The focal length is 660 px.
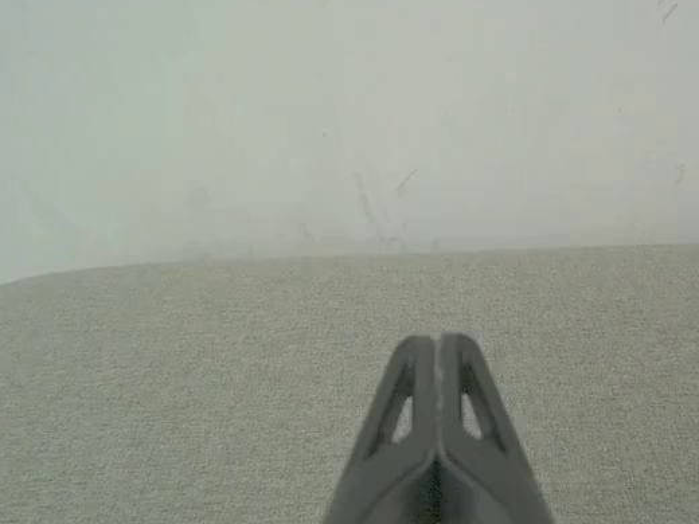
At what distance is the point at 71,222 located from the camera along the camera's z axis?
0.62 metres

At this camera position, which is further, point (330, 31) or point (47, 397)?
point (330, 31)

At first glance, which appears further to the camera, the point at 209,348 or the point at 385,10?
the point at 385,10

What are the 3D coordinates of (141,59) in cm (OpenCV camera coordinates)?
(-15.6, -15.5, 53.1)

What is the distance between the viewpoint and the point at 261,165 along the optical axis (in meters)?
0.56

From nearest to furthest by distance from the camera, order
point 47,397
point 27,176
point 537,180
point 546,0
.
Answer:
1. point 47,397
2. point 546,0
3. point 537,180
4. point 27,176

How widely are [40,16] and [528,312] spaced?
0.43m

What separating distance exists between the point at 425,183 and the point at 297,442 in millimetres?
298

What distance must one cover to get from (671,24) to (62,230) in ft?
1.75

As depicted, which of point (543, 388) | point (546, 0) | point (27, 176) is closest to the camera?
point (543, 388)

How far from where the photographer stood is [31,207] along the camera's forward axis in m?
0.62

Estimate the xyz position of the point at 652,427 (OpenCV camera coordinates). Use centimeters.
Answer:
(12.4, 6.9, 25.6)

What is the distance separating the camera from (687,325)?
30.7cm

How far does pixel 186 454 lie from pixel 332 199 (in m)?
0.30

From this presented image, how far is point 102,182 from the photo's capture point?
23.39 inches

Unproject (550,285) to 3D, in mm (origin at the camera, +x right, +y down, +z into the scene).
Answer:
(113, 14, 360)

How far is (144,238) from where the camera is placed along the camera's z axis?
0.62m

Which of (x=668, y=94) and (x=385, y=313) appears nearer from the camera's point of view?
(x=385, y=313)

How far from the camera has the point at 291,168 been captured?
55.6 cm

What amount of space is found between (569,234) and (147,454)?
37.5 centimetres

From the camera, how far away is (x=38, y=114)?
57.0 centimetres

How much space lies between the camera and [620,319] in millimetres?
321

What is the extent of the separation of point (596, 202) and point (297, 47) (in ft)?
0.87
